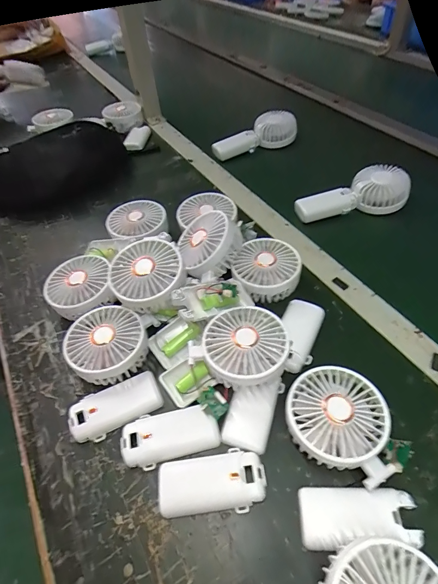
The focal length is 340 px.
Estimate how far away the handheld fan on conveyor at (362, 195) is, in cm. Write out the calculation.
Endpoints: (294, 202), (410, 190)
True span ≈ 18.8 cm
Span in pixels = √((410 - 294)² + (202 - 190)²) = 117 px
Distance from the camera = focal length × true span / span in pixels = 340 × 18.8 / 117 = 54.6 cm
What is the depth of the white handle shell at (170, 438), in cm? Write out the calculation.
Endpoints: (120, 453), (216, 421)
True span ≈ 9.9 cm
Span in pixels = √((216 - 120)² + (453 - 421)²) = 101 px
Distance from the camera = focal length × true span / span in pixels = 340 × 9.9 / 101 = 33.3 cm
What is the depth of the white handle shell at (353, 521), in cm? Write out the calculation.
Endpoints: (301, 532), (424, 532)
True span ≈ 10.2 cm
Span in pixels = 424 - 301 = 123 px
Distance from the camera = focal length × true span / span in pixels = 340 × 10.2 / 123 = 28.2 cm
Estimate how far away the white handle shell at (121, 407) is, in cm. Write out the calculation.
Endpoints: (69, 431), (158, 386)
True span ≈ 10.5 cm
Span in pixels = √((158 - 69)² + (431 - 386)²) = 100 px
Distance from the camera = focal length × true span / span in pixels = 340 × 10.5 / 100 = 35.7 cm
